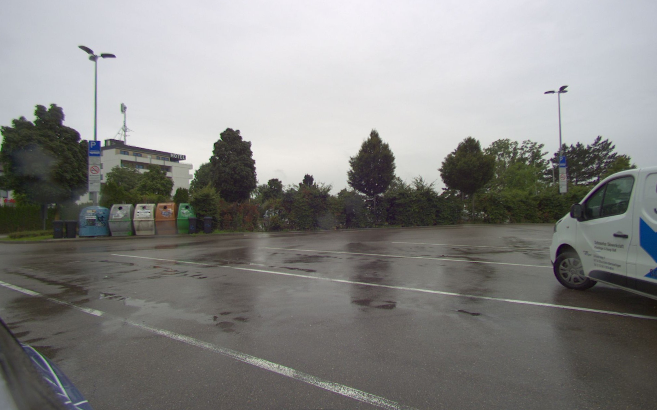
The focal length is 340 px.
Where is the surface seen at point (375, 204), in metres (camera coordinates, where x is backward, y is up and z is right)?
(-23.36, -0.07, 3.57)

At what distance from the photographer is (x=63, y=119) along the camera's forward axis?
21.5 meters

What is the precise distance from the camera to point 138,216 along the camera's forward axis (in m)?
18.3

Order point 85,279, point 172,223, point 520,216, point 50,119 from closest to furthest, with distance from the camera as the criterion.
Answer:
point 85,279
point 172,223
point 50,119
point 520,216

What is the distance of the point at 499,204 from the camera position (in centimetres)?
2546

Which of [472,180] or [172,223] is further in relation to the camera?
[472,180]

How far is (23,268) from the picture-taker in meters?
8.95

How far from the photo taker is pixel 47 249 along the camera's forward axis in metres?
14.0

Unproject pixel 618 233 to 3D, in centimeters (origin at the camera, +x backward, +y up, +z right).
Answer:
(-496, -42, 429)

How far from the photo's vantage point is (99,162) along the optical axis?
768 inches

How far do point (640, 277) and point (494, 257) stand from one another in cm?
490

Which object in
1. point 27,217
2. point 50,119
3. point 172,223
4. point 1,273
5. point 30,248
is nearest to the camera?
point 1,273

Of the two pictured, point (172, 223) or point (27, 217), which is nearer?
point (172, 223)

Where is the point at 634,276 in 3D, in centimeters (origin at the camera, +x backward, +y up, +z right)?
(-459, -96, 418)

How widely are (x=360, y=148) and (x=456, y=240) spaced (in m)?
11.0

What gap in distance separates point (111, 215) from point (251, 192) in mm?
8586

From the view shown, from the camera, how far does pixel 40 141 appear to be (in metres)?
18.9

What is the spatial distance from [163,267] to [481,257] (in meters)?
16.0

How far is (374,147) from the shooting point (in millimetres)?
22730

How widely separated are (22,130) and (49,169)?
8.22ft

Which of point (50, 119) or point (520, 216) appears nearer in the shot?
point (50, 119)

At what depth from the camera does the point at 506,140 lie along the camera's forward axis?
191 feet

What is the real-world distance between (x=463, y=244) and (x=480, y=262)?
14.5ft
